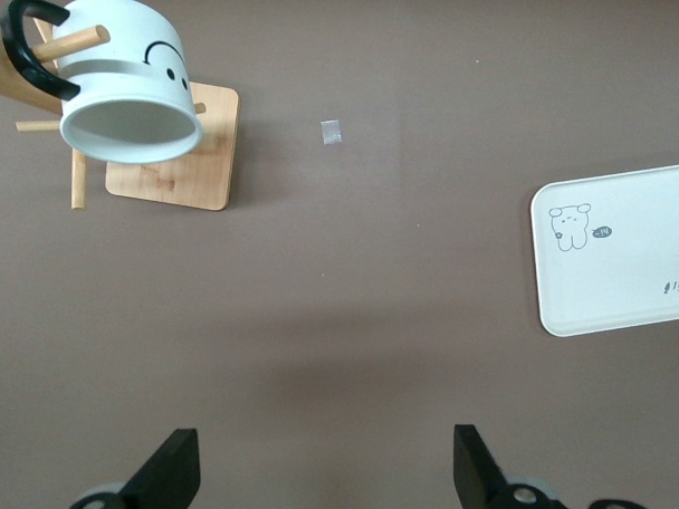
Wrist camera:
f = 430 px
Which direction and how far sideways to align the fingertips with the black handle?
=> 18.8cm left
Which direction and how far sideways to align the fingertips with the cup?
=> 14.1cm left
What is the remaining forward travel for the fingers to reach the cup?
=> About 13.0cm
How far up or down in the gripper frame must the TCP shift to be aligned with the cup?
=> 17.1cm up
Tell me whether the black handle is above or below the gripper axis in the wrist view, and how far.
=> 18.0cm up
